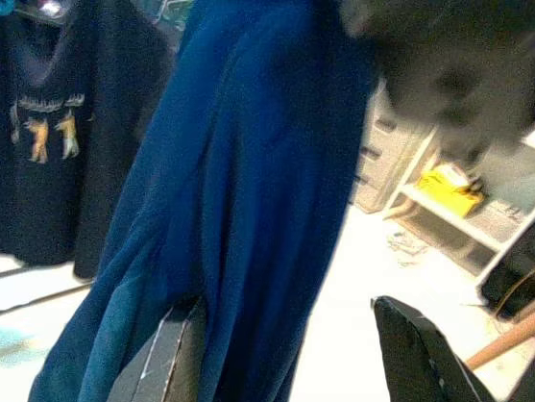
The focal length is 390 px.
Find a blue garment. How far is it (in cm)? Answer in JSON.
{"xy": [228, 216], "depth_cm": 10.6}
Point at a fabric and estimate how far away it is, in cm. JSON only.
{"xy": [51, 100], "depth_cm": 55.7}
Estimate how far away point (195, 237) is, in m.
0.10
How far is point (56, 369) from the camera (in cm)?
11.4
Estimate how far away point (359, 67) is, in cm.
10.2
